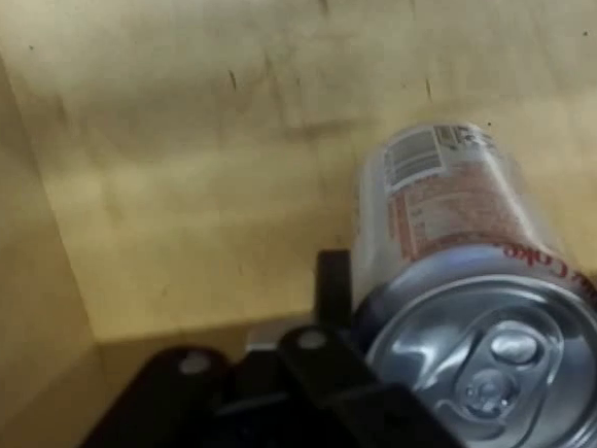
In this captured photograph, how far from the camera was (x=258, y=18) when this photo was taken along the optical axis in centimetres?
28.1

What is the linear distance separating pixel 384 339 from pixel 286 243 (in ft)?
0.539

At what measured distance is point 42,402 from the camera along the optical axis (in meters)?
0.289

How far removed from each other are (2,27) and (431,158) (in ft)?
0.599

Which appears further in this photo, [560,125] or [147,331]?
[147,331]

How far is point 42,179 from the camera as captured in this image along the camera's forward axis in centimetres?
31.4

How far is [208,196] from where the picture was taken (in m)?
0.309

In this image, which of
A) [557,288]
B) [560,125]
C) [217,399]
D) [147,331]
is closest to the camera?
[217,399]

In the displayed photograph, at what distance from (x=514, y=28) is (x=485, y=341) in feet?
0.531

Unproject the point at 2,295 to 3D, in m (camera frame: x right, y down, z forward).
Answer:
(-0.106, 0.026, 0.279)

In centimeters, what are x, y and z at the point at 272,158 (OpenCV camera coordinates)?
(-1.0, -2.6, 30.0)

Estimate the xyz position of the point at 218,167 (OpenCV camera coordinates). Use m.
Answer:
(-0.032, -0.023, 0.304)

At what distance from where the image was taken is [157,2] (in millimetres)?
283

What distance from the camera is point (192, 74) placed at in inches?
11.49

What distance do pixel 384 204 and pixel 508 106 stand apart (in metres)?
0.117

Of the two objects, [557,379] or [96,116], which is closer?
[557,379]

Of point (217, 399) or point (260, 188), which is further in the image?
point (260, 188)

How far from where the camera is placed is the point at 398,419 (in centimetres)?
9.6

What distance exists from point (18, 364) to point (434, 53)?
0.624 ft

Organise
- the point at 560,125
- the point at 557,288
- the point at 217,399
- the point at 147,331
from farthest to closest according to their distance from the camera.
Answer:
the point at 147,331
the point at 560,125
the point at 557,288
the point at 217,399

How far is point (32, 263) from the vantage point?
299mm

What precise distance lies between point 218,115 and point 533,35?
0.123 metres

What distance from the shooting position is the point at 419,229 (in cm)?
16.5
